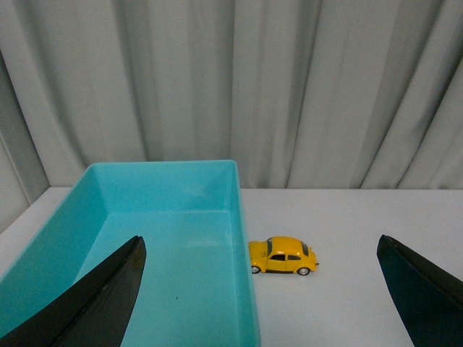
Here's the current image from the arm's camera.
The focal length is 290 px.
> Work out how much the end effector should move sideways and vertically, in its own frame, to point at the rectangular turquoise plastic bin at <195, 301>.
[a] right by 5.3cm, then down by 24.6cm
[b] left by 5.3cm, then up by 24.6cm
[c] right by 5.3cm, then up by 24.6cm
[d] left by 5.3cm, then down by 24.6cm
d
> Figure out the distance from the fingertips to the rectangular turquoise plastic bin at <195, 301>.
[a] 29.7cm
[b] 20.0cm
a
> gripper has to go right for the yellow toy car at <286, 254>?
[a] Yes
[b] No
a
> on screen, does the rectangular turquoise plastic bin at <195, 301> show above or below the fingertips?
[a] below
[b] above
a
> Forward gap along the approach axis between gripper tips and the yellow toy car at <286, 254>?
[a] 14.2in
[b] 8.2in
b
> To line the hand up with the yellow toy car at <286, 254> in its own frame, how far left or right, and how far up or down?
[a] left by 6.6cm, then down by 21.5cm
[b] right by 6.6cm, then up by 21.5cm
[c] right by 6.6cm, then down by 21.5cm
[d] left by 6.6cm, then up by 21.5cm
c
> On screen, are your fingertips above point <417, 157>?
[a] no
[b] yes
a
